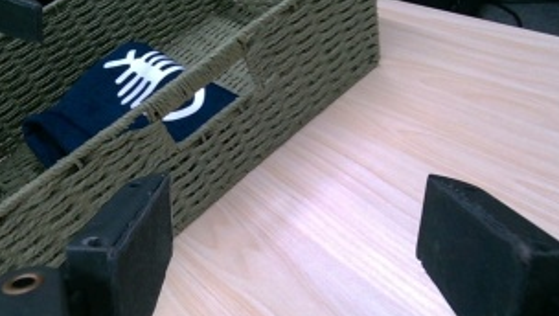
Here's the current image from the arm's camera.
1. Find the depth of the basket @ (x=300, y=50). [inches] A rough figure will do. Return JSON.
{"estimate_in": 13}
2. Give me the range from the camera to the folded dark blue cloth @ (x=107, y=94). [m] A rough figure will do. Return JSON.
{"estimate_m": 0.41}
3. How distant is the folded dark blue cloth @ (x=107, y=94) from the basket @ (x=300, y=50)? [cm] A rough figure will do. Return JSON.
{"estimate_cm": 21}
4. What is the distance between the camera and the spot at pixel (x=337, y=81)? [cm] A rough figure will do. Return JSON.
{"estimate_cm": 39}
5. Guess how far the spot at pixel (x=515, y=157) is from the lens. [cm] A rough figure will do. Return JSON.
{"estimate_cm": 32}
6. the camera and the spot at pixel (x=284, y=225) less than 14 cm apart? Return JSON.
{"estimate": false}
